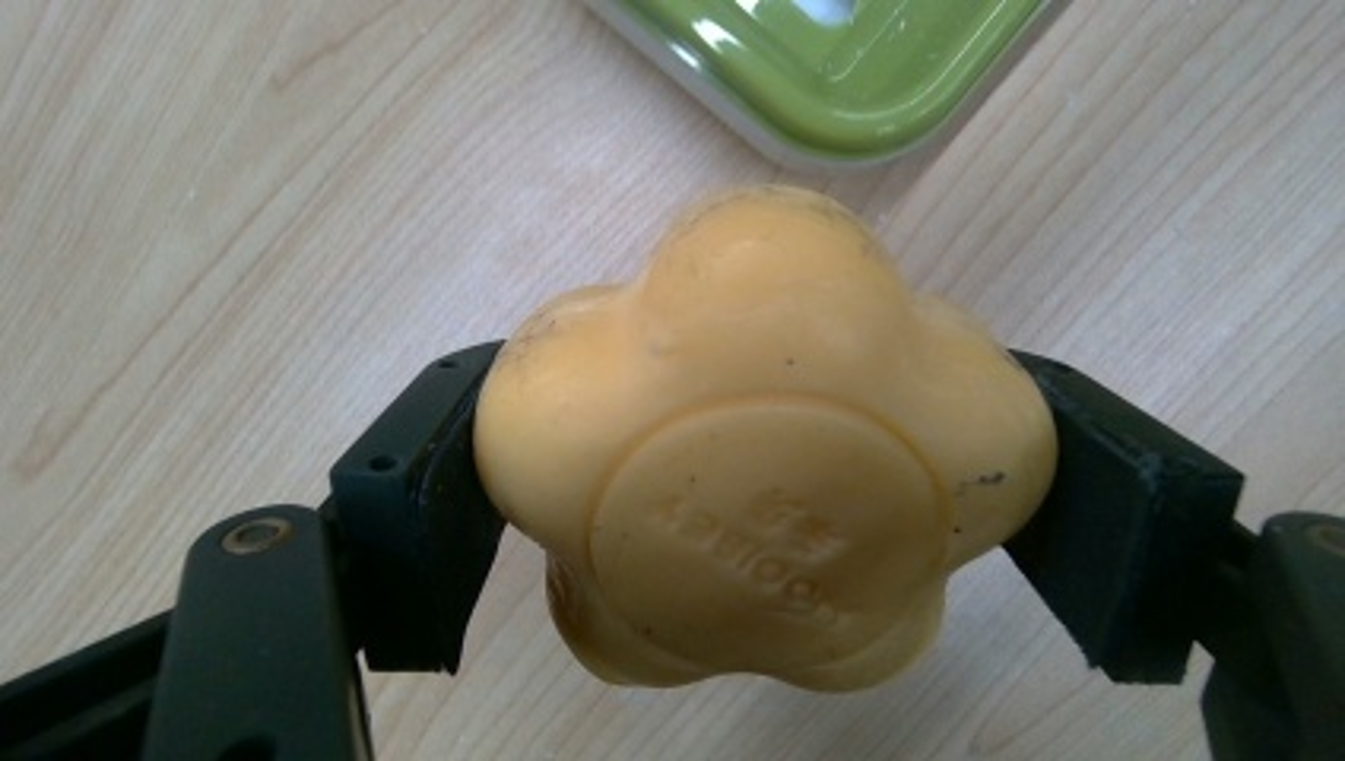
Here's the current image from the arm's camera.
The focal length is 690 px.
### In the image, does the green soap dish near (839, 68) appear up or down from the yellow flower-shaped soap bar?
up

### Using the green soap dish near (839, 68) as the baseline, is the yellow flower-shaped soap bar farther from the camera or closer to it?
closer

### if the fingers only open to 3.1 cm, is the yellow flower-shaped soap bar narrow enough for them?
no

